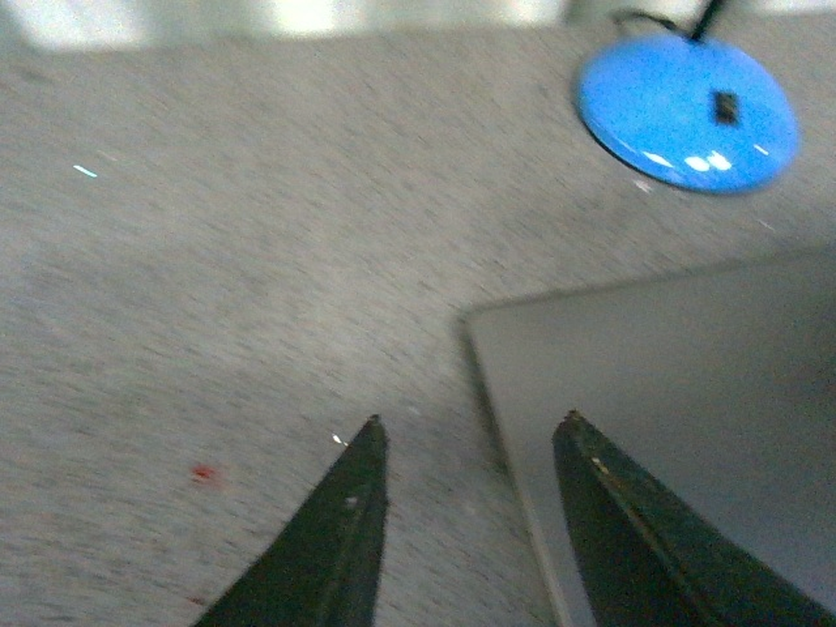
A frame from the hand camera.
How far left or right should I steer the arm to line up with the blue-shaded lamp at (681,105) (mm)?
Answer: I'd say 159 mm right.
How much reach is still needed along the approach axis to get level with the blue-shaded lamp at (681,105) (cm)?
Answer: About 27.6 cm along the axis.
